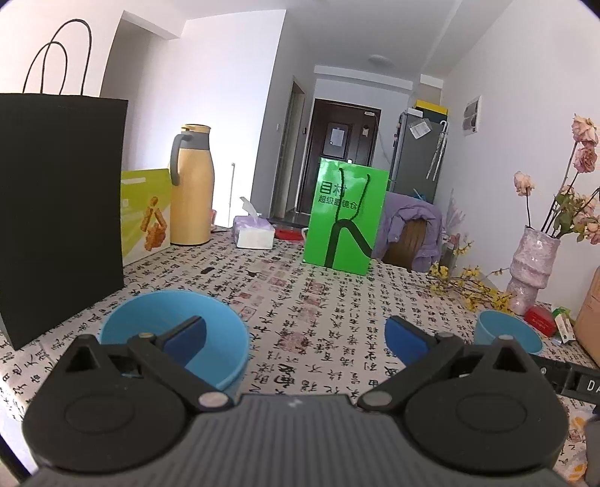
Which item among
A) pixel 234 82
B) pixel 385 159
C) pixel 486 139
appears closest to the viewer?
pixel 486 139

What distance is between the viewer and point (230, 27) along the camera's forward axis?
8.219 feet

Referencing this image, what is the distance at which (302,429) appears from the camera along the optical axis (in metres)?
0.050

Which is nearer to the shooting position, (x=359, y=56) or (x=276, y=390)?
(x=276, y=390)

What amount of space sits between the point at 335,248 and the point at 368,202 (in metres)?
0.147

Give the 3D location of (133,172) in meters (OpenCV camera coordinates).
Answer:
(-0.343, -0.162, 0.502)

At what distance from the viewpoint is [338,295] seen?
59.6cm

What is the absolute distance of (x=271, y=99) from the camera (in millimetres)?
2848

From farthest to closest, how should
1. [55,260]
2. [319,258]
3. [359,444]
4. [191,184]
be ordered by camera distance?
[319,258] > [191,184] > [55,260] > [359,444]

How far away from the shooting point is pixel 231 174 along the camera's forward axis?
3.033 meters

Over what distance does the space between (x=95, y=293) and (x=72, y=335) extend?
0.323 feet

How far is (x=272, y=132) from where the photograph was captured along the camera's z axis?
3190 millimetres

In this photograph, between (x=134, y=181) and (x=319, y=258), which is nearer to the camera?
(x=134, y=181)

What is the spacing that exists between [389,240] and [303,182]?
4024 millimetres

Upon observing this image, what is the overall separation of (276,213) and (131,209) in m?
3.944

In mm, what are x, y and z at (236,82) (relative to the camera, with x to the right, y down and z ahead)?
(-671, -1874, 2698)

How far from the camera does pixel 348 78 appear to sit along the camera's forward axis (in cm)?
429.6

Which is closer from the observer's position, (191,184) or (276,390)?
(276,390)

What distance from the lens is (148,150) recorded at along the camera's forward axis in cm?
316.8

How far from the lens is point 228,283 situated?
56.2 centimetres

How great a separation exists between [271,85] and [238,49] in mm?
640

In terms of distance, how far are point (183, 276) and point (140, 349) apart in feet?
1.664

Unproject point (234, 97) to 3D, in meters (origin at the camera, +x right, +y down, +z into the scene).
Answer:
(-0.689, -1.694, 2.756)
